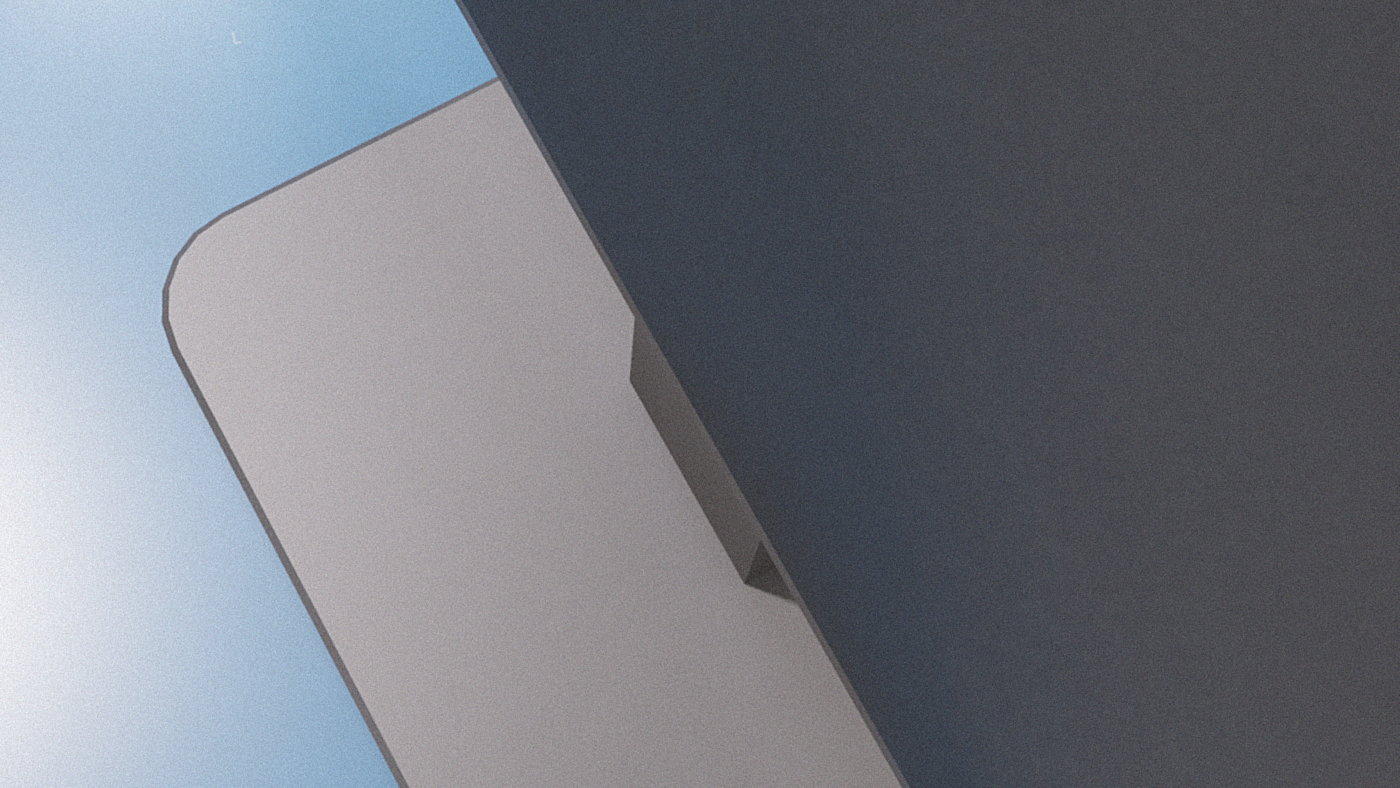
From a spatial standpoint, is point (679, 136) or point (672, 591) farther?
point (672, 591)

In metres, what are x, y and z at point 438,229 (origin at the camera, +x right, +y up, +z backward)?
(-0.062, 0.039, -0.600)

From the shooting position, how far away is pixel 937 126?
0.251 metres

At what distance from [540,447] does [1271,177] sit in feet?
1.351

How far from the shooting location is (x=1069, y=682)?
1.016 feet

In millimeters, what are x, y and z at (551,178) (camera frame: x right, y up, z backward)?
(-35, 51, -605)

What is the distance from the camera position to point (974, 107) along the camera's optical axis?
0.781ft

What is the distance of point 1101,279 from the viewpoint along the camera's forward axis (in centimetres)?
22.9

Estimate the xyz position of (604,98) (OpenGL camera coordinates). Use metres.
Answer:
(-0.015, 0.047, -0.401)

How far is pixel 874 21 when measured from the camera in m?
0.253

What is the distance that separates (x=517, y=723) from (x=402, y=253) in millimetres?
114

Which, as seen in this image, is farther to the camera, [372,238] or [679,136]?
[372,238]

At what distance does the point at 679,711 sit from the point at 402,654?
6.4 centimetres

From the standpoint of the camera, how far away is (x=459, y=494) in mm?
584

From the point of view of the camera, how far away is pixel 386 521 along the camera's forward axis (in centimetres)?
58.2

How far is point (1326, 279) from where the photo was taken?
18.4 cm

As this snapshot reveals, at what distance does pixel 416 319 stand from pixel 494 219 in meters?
0.031

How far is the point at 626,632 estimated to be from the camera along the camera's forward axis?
0.578m

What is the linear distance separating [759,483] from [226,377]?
192 mm

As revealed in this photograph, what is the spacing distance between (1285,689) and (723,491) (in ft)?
1.025
